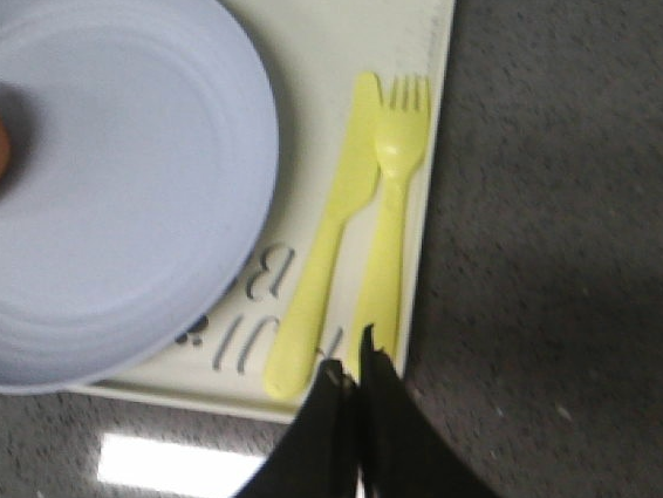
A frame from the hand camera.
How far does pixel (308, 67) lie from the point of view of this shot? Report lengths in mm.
306
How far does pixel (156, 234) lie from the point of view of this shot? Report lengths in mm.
302
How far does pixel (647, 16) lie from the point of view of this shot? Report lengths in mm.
290
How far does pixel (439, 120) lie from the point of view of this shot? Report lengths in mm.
295
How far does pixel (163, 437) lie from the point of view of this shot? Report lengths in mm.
282
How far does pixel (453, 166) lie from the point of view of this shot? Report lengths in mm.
290
